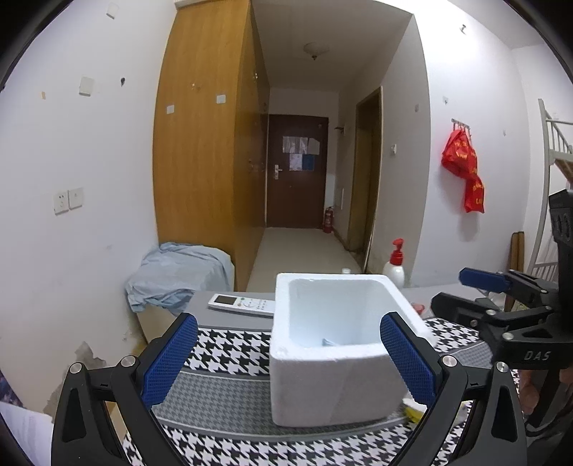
Prompt: What's the range from the camera to the spot at column 424, row 187?
Options: 49.1 inches | 99.1 inches
Response: 49.1 inches

Prompt: I'm trying to figure out how much farther back the spot at column 366, row 245 is than the spot at column 466, row 315. Any idea?
Options: 55.2 inches | 95.9 inches
Response: 95.9 inches

Prompt: From where this photo was taken, how far away is the spot at column 142, row 318?
Options: 40.5 inches | 81.2 inches
Response: 40.5 inches

Prompt: Camera-to-spot at column 158, row 211 range?
Options: 52.7 inches | 25.6 inches
Response: 52.7 inches

Prompt: Tell me how far into the scene the spot at column 123, row 242 sits, measured from the camera.
Options: 18.3 inches | 82.8 inches | 38.9 inches | 8.6 inches
Response: 38.9 inches

Prompt: Distance of the spot at column 226, row 378 from camera < 17 inches?
Options: No | Yes
Response: Yes

